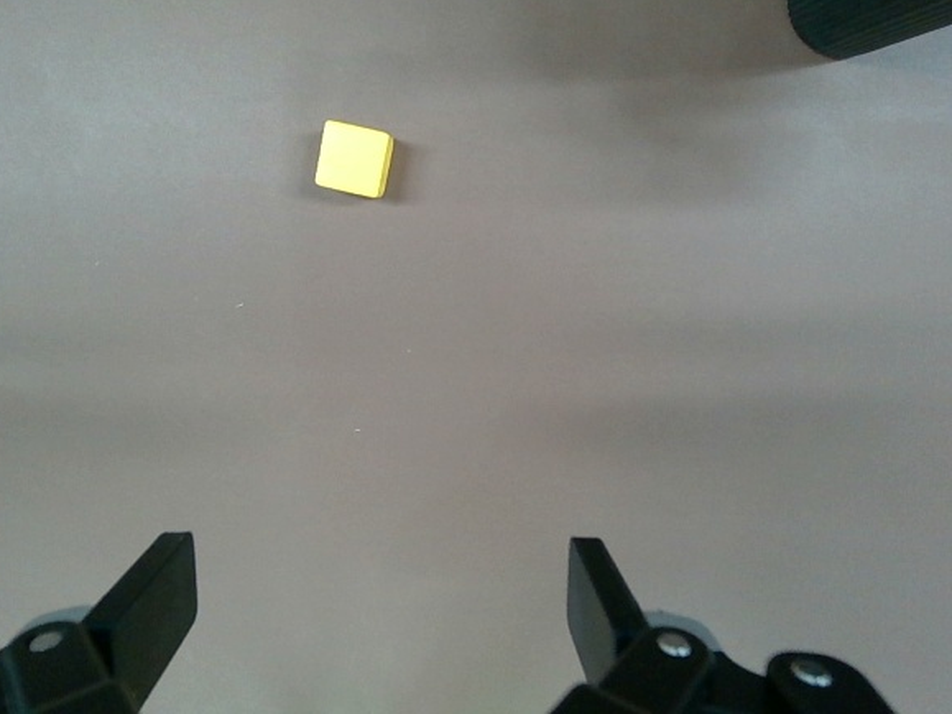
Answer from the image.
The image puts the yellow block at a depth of 19 inches.
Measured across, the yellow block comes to 2 inches.
